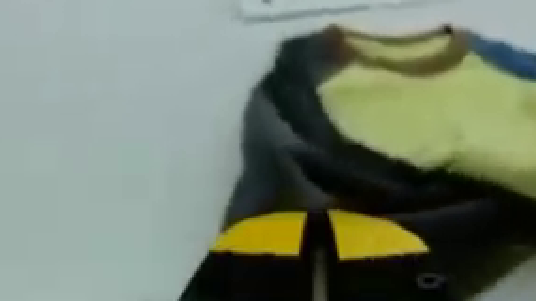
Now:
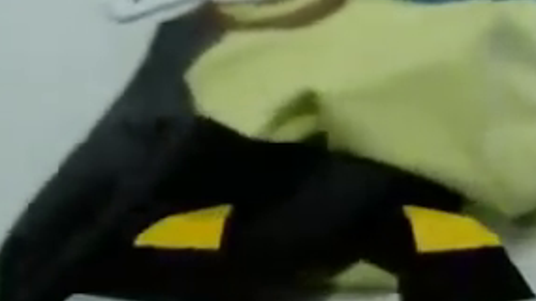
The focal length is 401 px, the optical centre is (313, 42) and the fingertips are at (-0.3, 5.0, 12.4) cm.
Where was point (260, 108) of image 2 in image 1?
[386, 141]
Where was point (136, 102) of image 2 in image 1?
[270, 112]
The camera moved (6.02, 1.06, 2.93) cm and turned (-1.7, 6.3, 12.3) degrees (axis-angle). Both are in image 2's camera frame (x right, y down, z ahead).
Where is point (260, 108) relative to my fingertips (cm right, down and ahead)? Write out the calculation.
Match in image 1: (386, 141)
Lens distortion: small
With the camera's turn undone = (386, 141) rotated by (1.7, -6.3, -12.3) degrees = (359, 114)
Disparity in x = 359 − 260 = 99 px
Pixels from centre = 359 − 313 = 46 px
Depth = (focal length × move right − pixels from centre × move ahead) ÷ disparity = (401 × 6.02 − 46 × 2.93) ÷ 99 = (2414.02 − 134.78) ÷ 99 = 2279.24 ÷ 99 = 23.0 cm
Right of the camera = (x − centre x) × depth ÷ focal length = (260 − 313) × 23.0 ÷ 401 = -3.0 cm
Down from the camera = (y − centre y) × depth ÷ focal length = (108 − 42) × 23.0 ÷ 401 = 3.8 cm
From the fingertips = (right, down, depth) − fingertips = (-3.0, 3.8, 23.0) − (-0.3, 5.0, 12.4) = (-2.7, -1.2, 10.6) cm
Would the fingertips close on that exact spot? no
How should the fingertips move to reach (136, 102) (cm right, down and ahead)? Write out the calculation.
Match in image 1: (270, 112)
Lens distortion: too large to triangulate
Depth by eye ≈ 21.1 cm
Right of the camera ≈ -10.1 cm
Down from the camera ≈ 3.4 cm
From the fingertips = (right, down, depth) − fingertips = (-10.1, 3.4, 21.1) − (-0.3, 5.0, 12.4) = (-9.8, -1.6, 8.7) cm
Would the fingertips close on that exact spot? no
